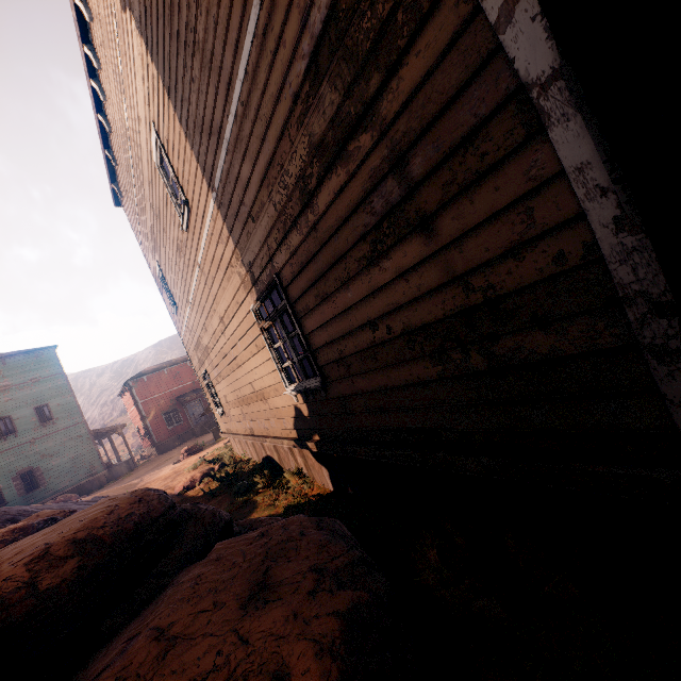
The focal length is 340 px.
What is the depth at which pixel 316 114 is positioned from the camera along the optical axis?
8.79 ft

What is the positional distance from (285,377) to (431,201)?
153 inches

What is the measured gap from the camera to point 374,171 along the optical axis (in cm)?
242

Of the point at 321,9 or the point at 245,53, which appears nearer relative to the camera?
the point at 321,9

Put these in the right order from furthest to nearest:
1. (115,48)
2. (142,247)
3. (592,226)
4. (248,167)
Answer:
(142,247), (115,48), (248,167), (592,226)

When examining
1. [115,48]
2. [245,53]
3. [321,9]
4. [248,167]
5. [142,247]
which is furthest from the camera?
[142,247]

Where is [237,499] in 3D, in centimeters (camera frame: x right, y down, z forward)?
(-227, 351, 751)

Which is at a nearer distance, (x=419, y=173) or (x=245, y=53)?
(x=419, y=173)

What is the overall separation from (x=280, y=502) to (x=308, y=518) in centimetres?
308

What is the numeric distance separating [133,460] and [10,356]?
36.5 ft

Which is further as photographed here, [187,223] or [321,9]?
[187,223]

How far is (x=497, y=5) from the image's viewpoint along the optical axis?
1.49 m

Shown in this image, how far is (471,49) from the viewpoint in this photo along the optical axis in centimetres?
165

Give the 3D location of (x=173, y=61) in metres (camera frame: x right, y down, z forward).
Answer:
(-2.23, -3.74, 4.56)

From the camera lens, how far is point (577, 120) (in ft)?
4.65

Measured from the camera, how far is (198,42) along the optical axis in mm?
3836

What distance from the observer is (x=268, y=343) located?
5445 millimetres

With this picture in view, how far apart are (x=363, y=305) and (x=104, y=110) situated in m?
11.3

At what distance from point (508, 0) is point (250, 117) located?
108 inches

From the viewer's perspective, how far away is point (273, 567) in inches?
99.1

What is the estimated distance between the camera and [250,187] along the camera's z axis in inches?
160

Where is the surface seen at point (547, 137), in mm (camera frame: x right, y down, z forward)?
(935, -916, 1539)

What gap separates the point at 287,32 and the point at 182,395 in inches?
1303
